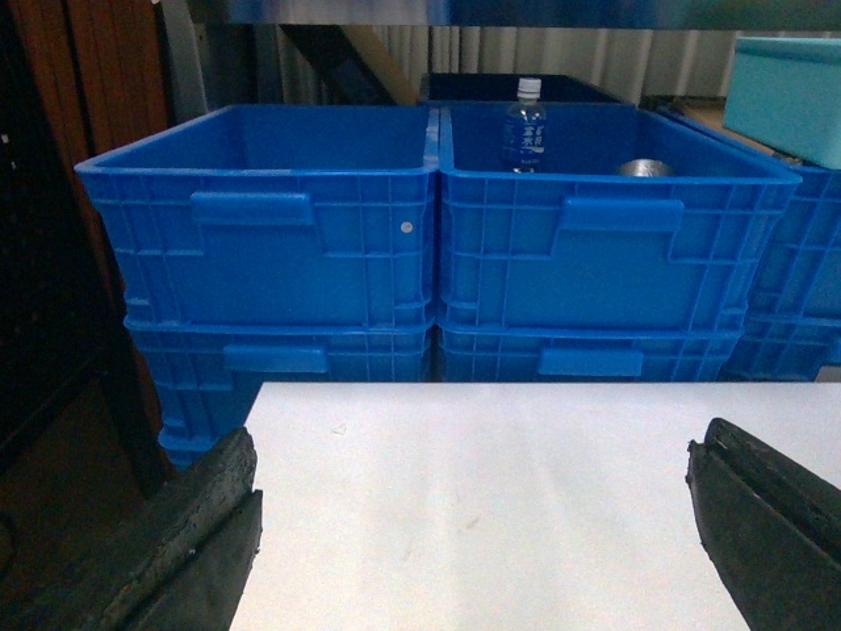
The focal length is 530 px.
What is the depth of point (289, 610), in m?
0.332
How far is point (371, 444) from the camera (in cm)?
46.4
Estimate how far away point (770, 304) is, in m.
0.555
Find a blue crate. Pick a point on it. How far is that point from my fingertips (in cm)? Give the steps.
Where the fingertips would meet: pixel (478, 447), depth: about 10.0 cm
Blue crate: pixel (276, 216), depth: about 44.8 cm
Forward = object depth - fingertip depth = 44.8 - 10.0 = 34.8 cm
Right of the fingertips: about -14.0 cm
Down from the fingertips: about -11.6 cm
Total distance = sqrt(forward^2 + right^2 + down^2) = sqrt(34.8^2 + (-14.0)^2 + (-11.6)^2) = 39.3 cm
